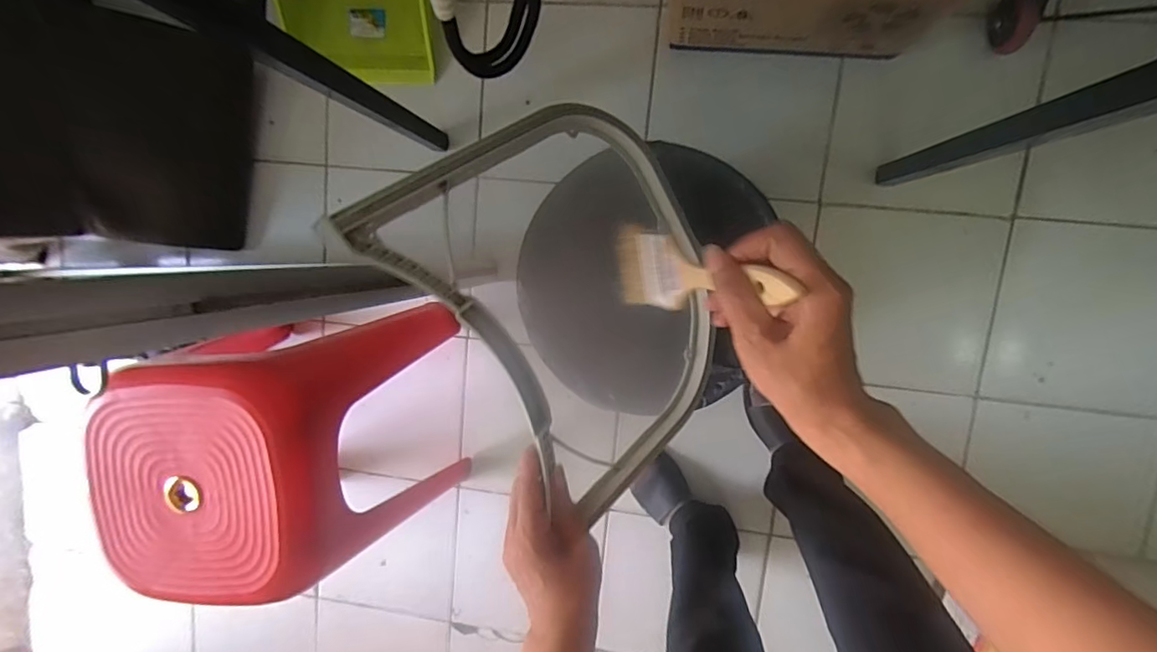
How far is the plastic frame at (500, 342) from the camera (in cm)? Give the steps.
Edges: (332, 213), (601, 519)
Actual size ~ 34.7 cm
Apparent size = sqrt((601 - 332)**2 + (519 - 213)**2) = 407 px
Focal length ~ 530 px
Distance = focal length * actual size / apparent size = 530 * 34.7 / 407 = 45.2 cm
